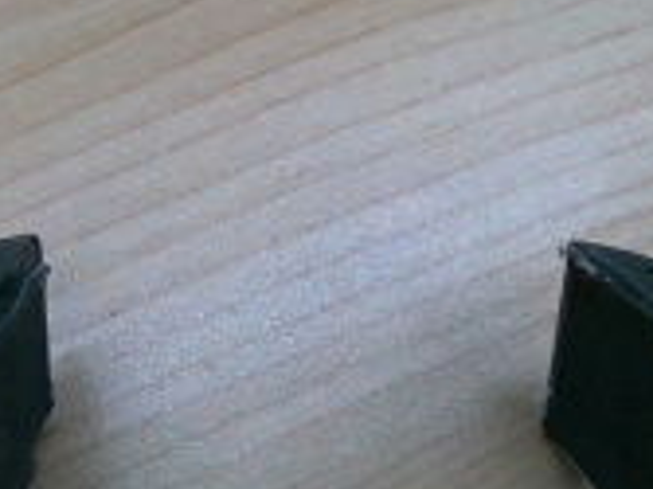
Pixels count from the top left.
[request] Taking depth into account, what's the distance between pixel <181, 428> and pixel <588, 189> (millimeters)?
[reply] Approx. 68 millimeters
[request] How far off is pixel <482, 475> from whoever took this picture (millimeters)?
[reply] Approx. 105 millimeters
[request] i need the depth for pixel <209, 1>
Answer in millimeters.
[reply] Approx. 140 millimeters
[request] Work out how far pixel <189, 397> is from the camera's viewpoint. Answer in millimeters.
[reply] Approx. 106 millimeters
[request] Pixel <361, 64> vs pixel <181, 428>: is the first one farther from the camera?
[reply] Yes
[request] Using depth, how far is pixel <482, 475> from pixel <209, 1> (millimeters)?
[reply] Approx. 86 millimeters
